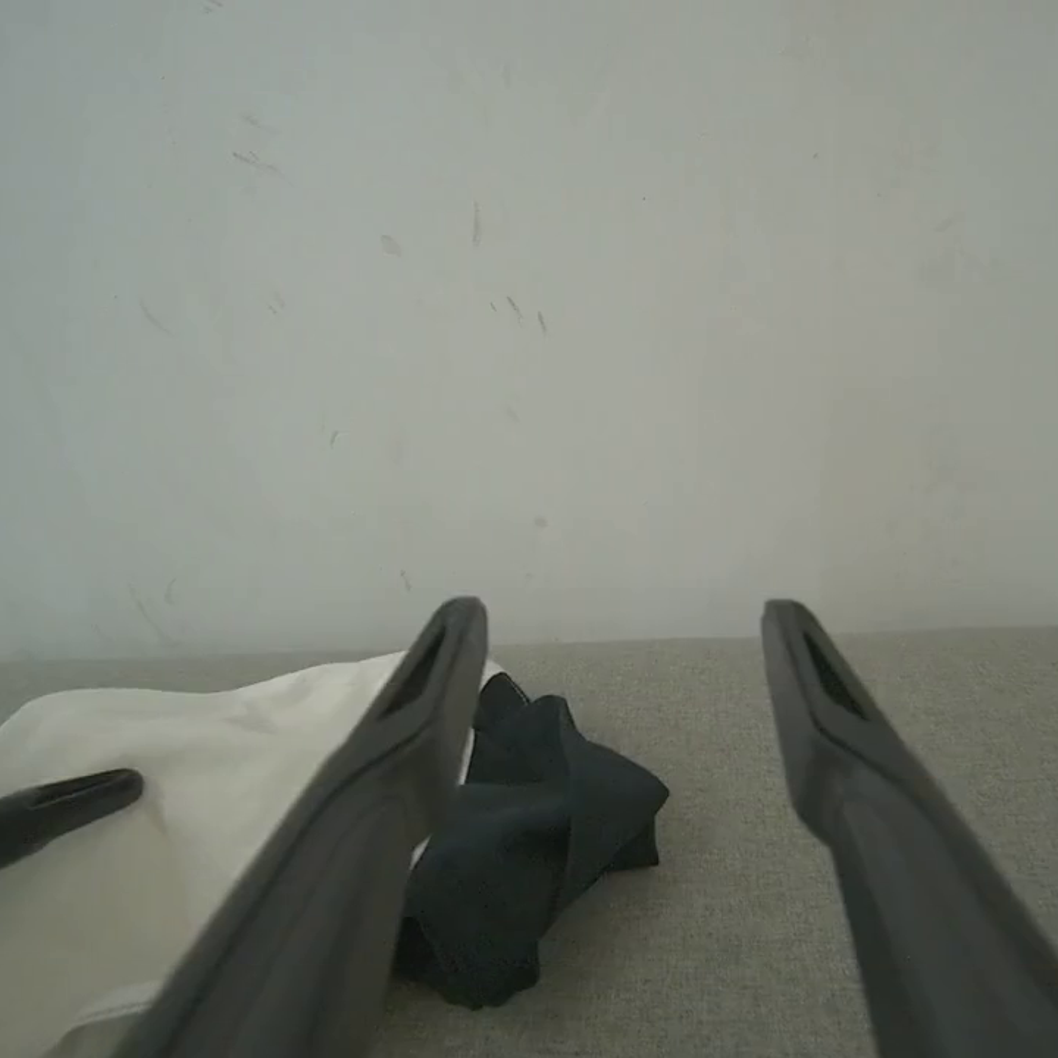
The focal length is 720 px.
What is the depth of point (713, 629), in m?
0.59
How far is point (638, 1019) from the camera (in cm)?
22.6
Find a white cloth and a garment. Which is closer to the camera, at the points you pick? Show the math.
White cloth: pixel (80, 964), depth ≈ 20.0 cm
Garment: pixel (556, 805), depth ≈ 26.0 cm
Comparison: 20.0 < 26.0
Closer: white cloth
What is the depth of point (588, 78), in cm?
43.6
